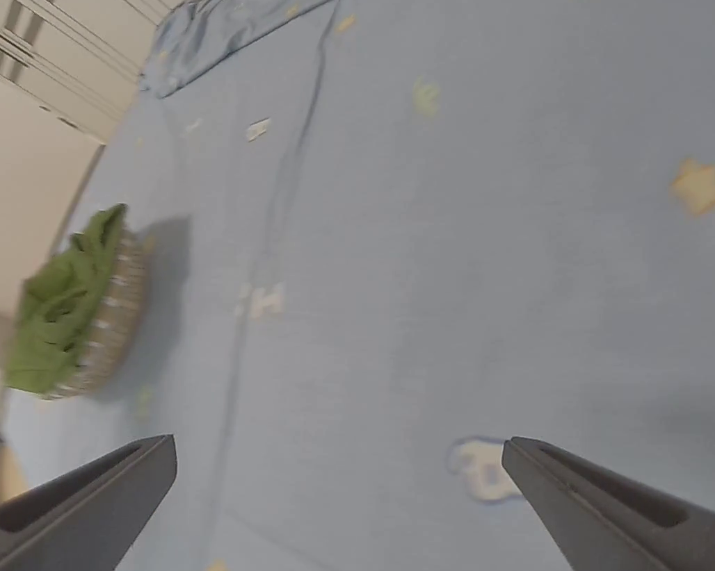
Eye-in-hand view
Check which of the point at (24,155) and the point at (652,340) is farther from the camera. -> The point at (24,155).
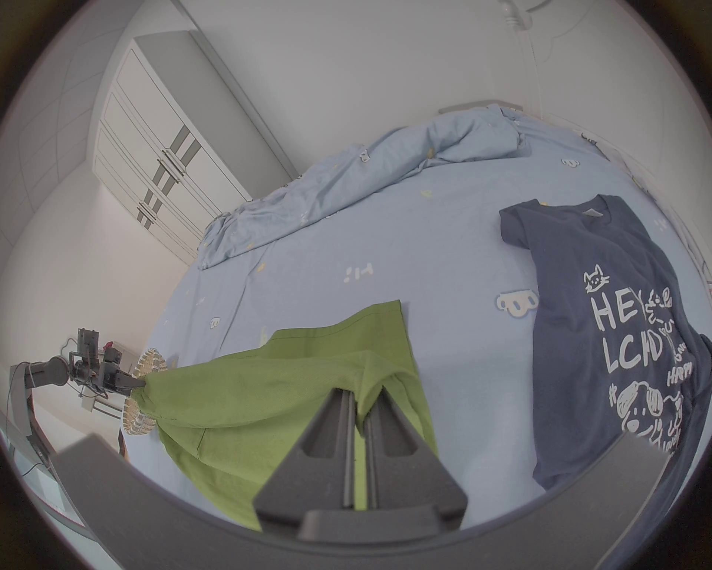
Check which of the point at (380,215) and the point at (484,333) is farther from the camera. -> The point at (380,215).
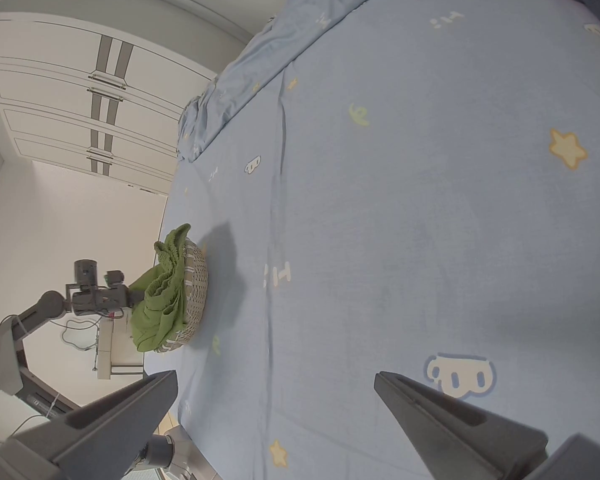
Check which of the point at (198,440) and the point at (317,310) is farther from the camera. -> The point at (198,440).
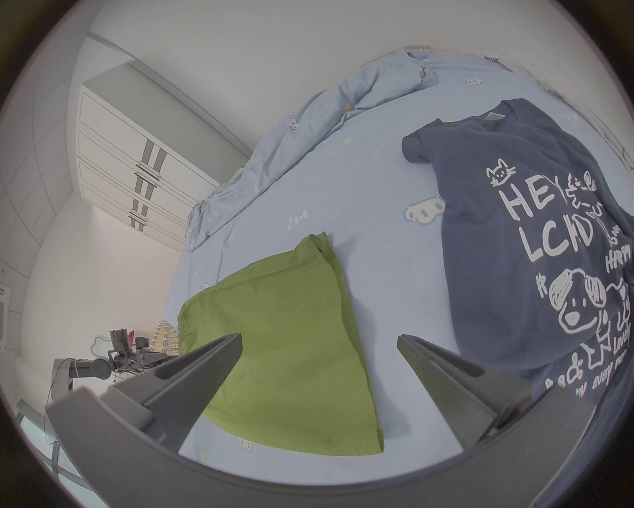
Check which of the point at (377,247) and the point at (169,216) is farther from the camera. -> The point at (169,216).
